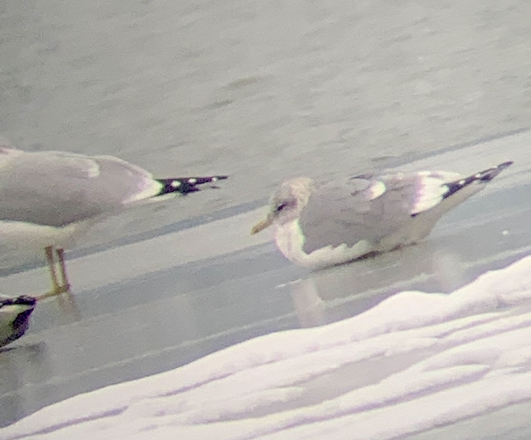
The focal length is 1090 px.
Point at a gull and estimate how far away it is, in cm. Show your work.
Position in the image: (363, 212)
Endpoints: (251, 231), (510, 163)
Size in pixels = √((510 − 251)² + (231 − 163)²) = 268 px
Actual size ≈ 44.0 cm
Distance from the camera = focal length × actual size / size in pixels = 1090 × 44.0 / 268 = 179.0 cm
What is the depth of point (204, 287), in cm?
178.6
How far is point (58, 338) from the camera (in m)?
1.745
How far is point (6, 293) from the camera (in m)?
1.766
